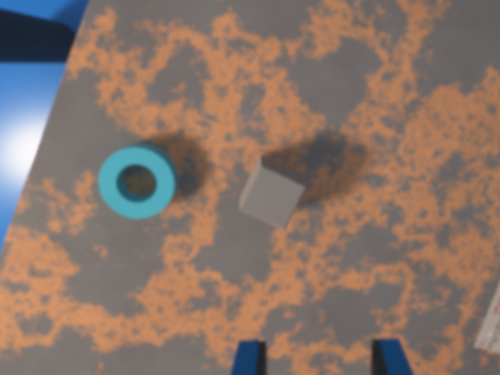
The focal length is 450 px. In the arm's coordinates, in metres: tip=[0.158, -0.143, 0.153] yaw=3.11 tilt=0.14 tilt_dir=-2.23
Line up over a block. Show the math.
Block: pixel (272, 191)
Spot straight below the gripper: (280, 177)
Error right in the image ≈ -0.007 m
Error up in the image ≈ -0.012 m
Image right, in the arm's axes = (cos(yaw), sin(yaw)) = (cos(3.11), sin(3.11)) = (-1.000, 0.032)
Image up, in the arm's axes = (-sin(yaw), cos(yaw)) = (-0.032, -1.000)
Move = error right × image right + error up × image up = -0.007 × (-1.000, 0.032) + (-0.012) × (-0.032, -1.000) = (0.007, 0.012) m
Goal = tip + move = (0.158, -0.143) + (0.007, 0.012) = (0.165, -0.131) m
Length of the move = √(0.007² + 0.012²) = 0.014 m
Lined up already (within 0.02 m)? 0.014 < 0.02, so yes
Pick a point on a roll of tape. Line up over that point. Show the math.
Roll of tape: pixel (133, 200)
Spot straight below the gripper: (280, 177)
Error right in the image ≈ -0.119 m
Error up in the image ≈ -0.023 m
Image right, in the arm's axes = (cos(yaw), sin(yaw)) = (cos(3.11), sin(3.11)) = (-1.000, 0.032)
Image up, in the arm's axes = (-sin(yaw), cos(yaw)) = (-0.032, -1.000)
Move = error right × image right + error up × image up = -0.119 × (-1.000, 0.032) + (-0.023) × (-0.032, -1.000) = (0.120, 0.019) m
Goal = tip + move = (0.158, -0.143) + (0.120, 0.019) = (0.278, -0.124) m
Length of the move = √(0.120² + 0.019²) = 0.121 m
Lined up already (within 0.02 m)? 0.121 ≥ 0.02, so no
